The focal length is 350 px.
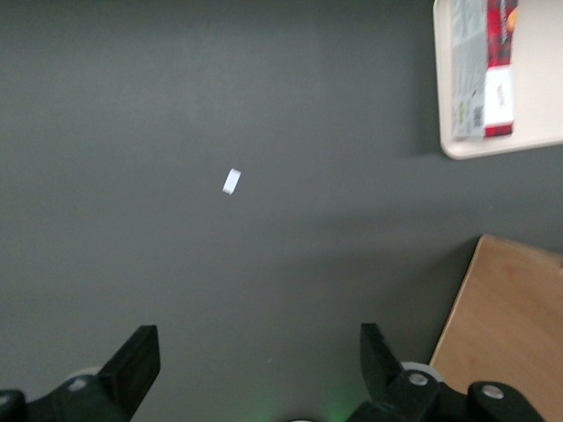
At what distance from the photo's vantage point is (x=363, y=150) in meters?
0.58

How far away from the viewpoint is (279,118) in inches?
22.30

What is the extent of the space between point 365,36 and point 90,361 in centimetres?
77.0

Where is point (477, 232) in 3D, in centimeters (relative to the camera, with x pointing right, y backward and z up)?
(34.5, -60.6, -3.9)

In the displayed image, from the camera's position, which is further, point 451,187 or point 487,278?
point 451,187

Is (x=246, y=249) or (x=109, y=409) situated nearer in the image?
(x=109, y=409)

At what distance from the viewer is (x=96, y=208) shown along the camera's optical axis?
60.1cm

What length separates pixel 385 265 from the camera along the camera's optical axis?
62.0 cm

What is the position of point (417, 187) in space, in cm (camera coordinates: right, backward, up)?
(23.2, -59.0, 4.0)

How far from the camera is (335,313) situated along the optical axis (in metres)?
0.64

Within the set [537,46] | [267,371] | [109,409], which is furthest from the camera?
[267,371]

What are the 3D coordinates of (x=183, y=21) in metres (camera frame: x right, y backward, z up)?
(-0.152, -0.537, 0.293)

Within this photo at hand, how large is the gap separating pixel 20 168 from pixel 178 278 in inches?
12.78

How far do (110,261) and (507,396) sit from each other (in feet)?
2.12

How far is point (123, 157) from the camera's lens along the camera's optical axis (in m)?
0.58

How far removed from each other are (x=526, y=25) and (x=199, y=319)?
72.9 centimetres

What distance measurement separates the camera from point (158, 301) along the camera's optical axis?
638mm

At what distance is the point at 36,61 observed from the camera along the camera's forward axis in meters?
0.55

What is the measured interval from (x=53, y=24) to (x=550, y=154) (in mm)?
830

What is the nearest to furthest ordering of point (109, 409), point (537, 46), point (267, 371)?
point (109, 409), point (537, 46), point (267, 371)

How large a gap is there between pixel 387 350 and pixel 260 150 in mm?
486

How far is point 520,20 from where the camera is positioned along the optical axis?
531 millimetres

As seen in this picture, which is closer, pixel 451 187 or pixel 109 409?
pixel 109 409
